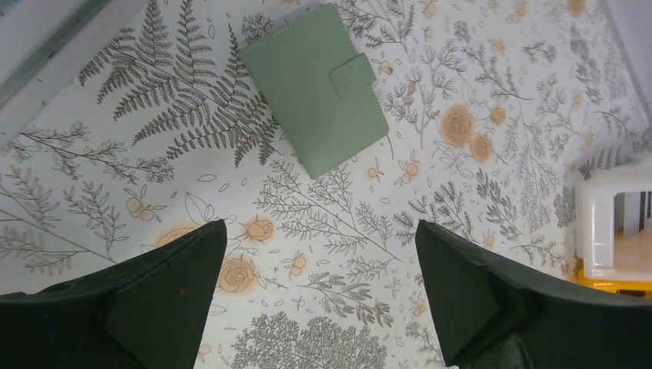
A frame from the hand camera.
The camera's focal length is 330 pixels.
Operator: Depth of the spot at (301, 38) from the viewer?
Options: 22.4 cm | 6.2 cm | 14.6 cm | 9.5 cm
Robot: 22.4 cm
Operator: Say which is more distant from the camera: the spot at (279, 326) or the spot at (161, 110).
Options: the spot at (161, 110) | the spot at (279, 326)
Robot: the spot at (279, 326)
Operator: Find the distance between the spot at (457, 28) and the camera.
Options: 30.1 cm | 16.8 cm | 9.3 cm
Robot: 30.1 cm
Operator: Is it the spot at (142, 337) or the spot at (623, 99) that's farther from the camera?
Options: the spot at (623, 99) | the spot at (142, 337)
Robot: the spot at (623, 99)
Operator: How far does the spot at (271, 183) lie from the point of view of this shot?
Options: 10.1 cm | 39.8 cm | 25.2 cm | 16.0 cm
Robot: 25.2 cm
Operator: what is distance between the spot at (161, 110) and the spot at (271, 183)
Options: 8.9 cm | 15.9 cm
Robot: 8.9 cm
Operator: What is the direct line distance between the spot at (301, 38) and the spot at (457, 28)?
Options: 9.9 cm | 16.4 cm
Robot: 16.4 cm
